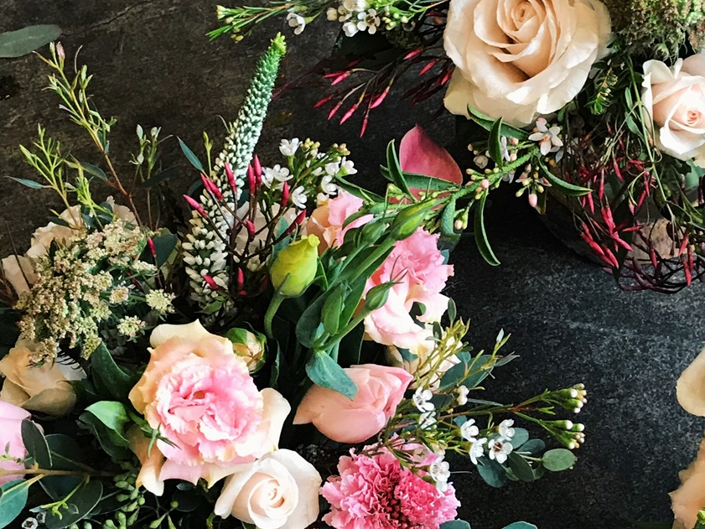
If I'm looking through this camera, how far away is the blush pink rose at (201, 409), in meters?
0.545 meters, roughly.

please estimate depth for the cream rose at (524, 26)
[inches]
24.5 inches, roughly.

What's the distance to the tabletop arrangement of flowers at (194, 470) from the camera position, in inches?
Approximately 21.9 inches.

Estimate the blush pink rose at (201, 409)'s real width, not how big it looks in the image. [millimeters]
Around 55 millimeters, I'd say.

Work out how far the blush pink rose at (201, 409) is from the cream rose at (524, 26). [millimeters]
That's roughly 199 millimeters.

